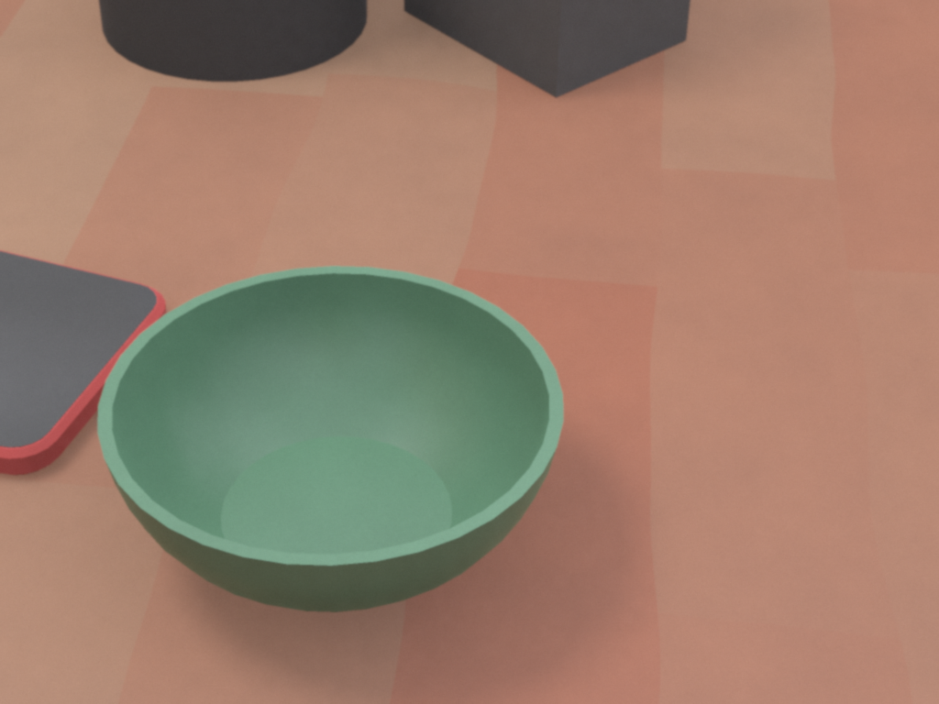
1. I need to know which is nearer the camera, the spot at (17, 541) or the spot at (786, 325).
the spot at (17, 541)
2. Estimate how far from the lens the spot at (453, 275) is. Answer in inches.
19 in
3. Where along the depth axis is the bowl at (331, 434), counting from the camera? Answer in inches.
16 in
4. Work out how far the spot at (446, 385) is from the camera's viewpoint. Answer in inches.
16 in
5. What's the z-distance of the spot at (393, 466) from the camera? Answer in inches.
16 in
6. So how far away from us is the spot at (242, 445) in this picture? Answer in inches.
16 in
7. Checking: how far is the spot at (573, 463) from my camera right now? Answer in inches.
16 in
